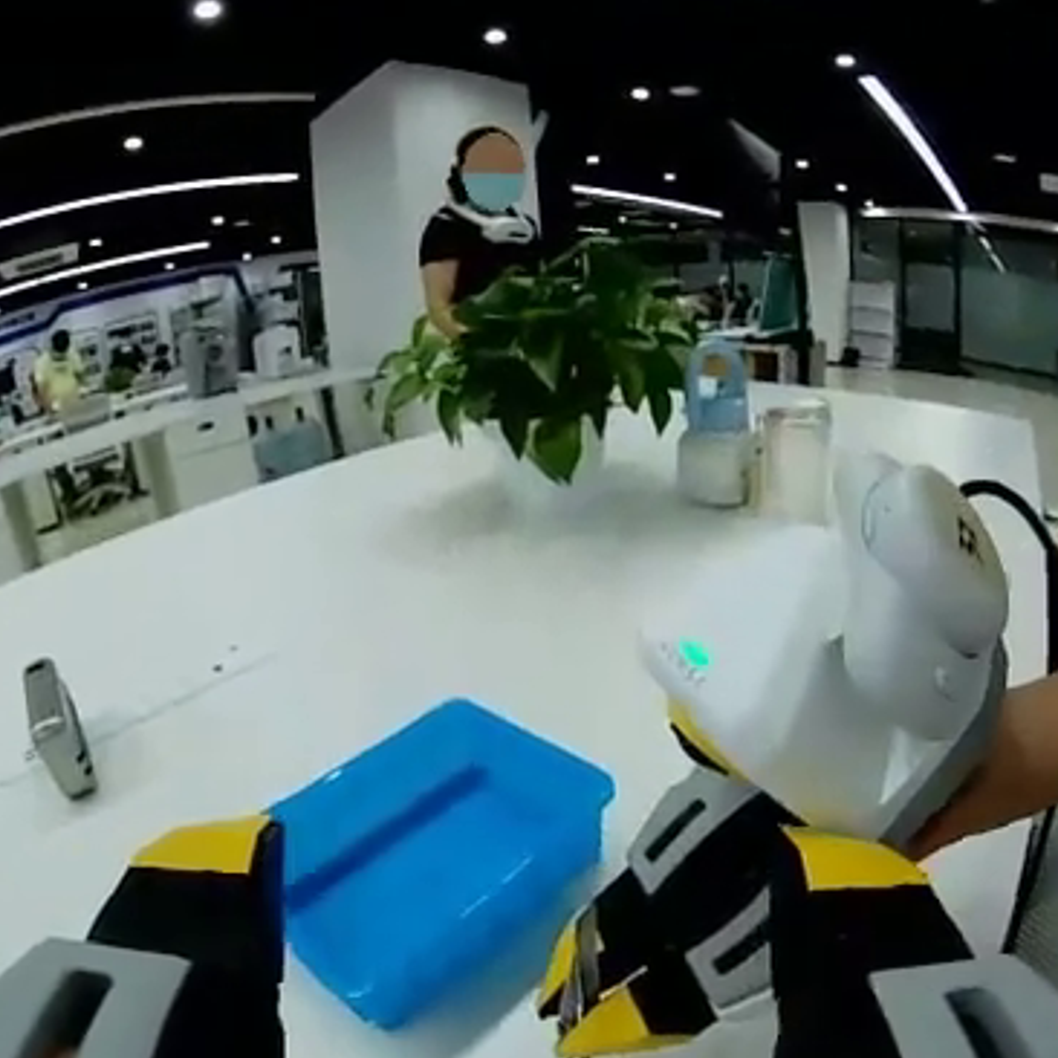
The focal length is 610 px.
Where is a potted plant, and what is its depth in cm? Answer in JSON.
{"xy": [568, 336], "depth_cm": 63.5}
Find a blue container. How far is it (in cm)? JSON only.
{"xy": [446, 839], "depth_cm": 31.1}
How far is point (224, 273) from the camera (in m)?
4.898
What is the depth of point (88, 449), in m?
2.133
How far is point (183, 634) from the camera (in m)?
0.549
